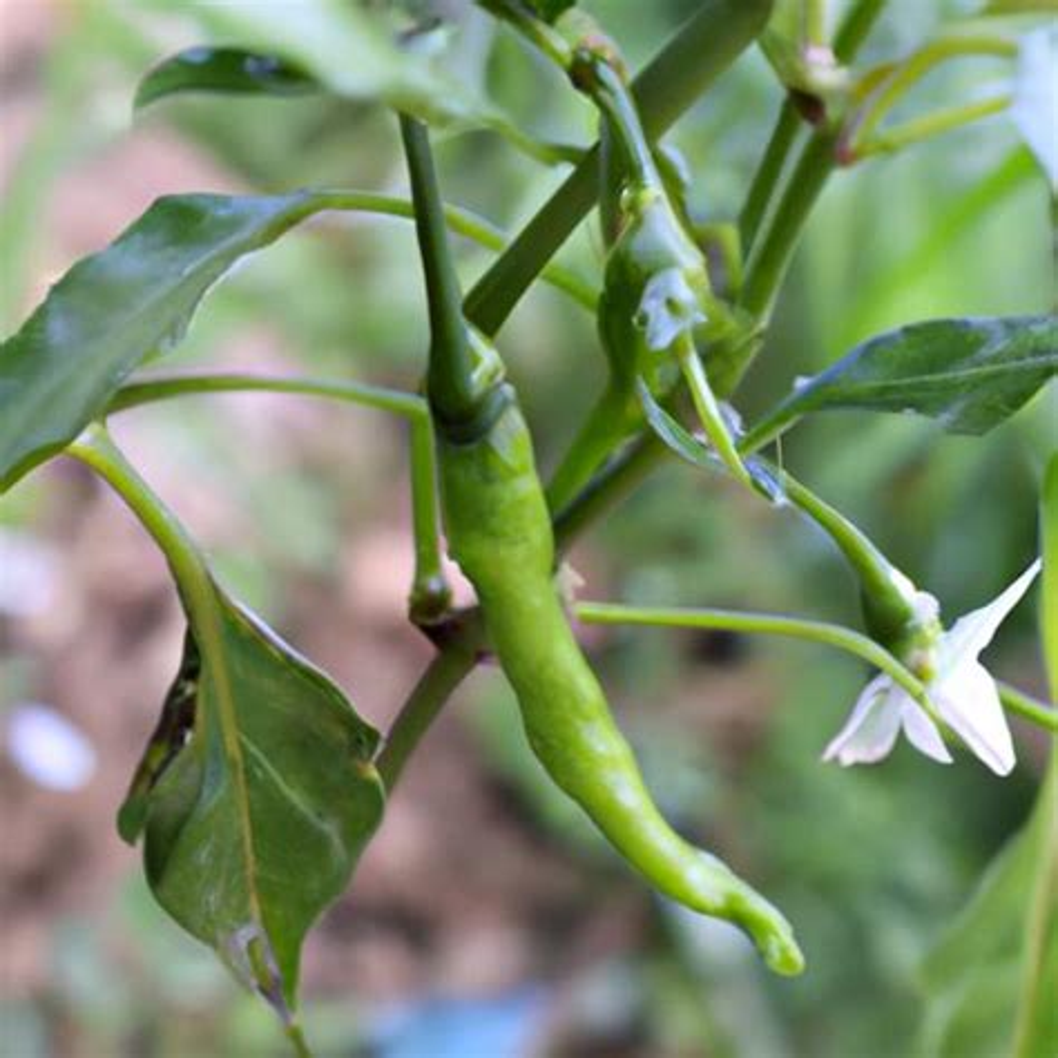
The longest side of the white flower seen at 945,693 is approximately 22 mm.
At full length, the green leaf seen at 244,773 measures close to 57 mm.
The true length of the plant stem seen at 757,626, not its pixel size, is 29 mm.
The estimate for the length of the pepper stem seen at 438,286 is 23 mm.
To grasp the green leaf seen at 244,773, the gripper must open about 23 mm.
